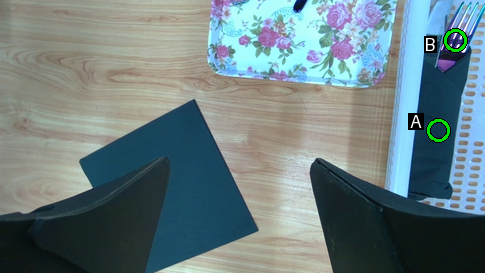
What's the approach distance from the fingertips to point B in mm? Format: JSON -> {"estimate_mm": 174}
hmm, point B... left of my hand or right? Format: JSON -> {"estimate": "right"}
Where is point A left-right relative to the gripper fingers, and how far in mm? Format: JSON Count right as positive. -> {"right_mm": 231}
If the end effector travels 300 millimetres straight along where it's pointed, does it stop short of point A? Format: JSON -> {"estimate": false}
